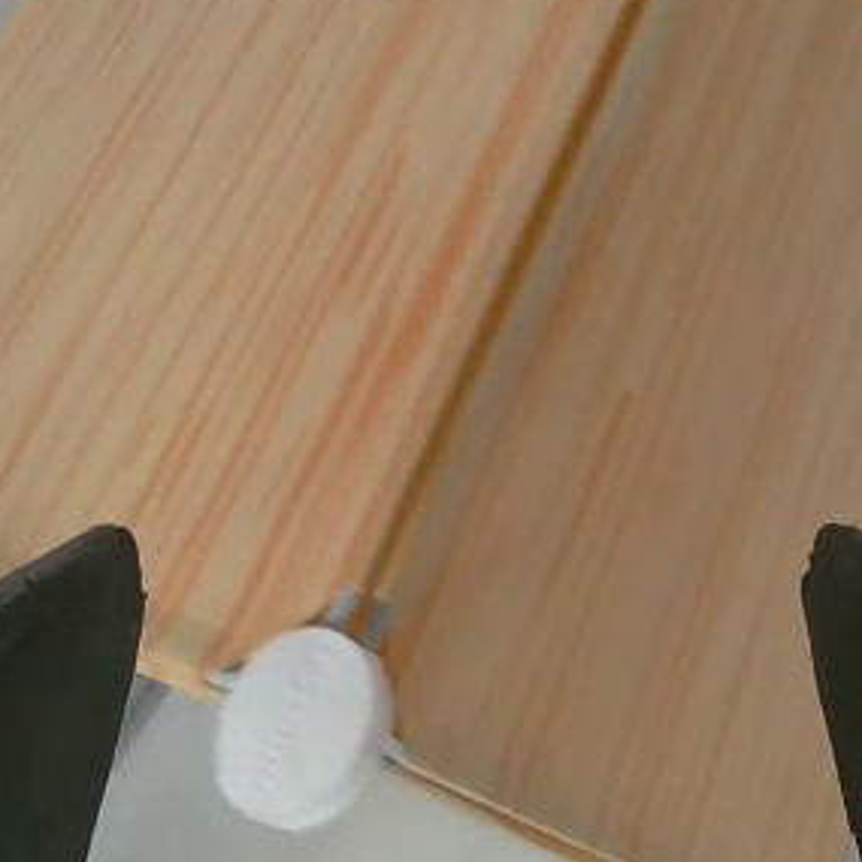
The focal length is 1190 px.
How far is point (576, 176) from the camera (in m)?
0.259
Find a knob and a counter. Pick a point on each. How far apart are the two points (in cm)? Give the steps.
Knob: pixel (303, 727), depth ~ 21.0 cm
Counter: pixel (506, 204), depth ~ 25.5 cm
Gap in the image plane ~ 10.7 cm
Depth gap = 25.5 - 21.0 = 4.5 cm
Straight-line distance = sqrt(gap in the image plane**2 + depth gap**2) = sqrt(10.7**2 + 4.5**2) = 11.6 cm
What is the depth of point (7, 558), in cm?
28.5
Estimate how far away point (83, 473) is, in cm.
28.6
